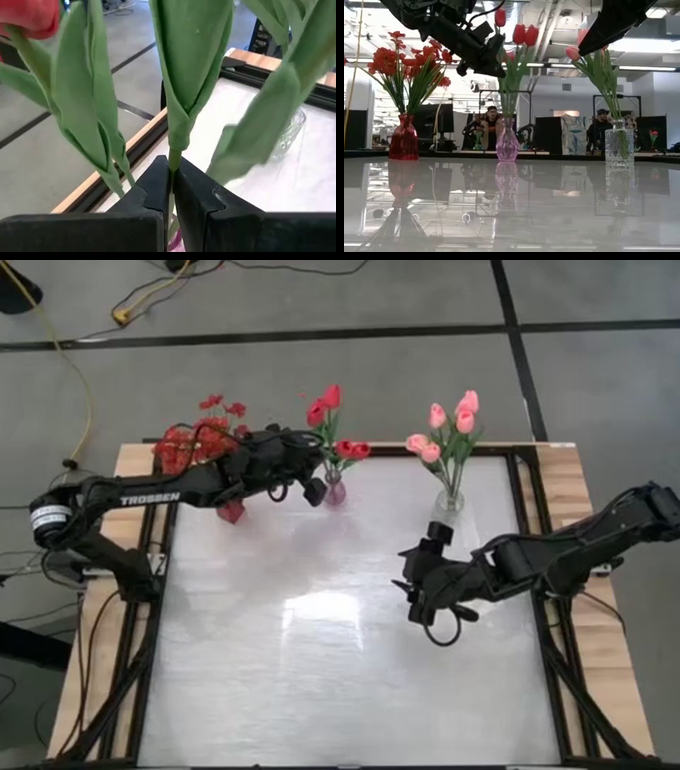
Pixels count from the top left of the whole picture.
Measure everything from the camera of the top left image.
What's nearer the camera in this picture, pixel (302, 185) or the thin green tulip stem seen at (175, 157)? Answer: The thin green tulip stem seen at (175, 157).
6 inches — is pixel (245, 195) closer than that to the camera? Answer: No.
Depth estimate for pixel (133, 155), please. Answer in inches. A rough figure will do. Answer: 15 inches.
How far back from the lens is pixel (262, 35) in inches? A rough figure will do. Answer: 89 inches.
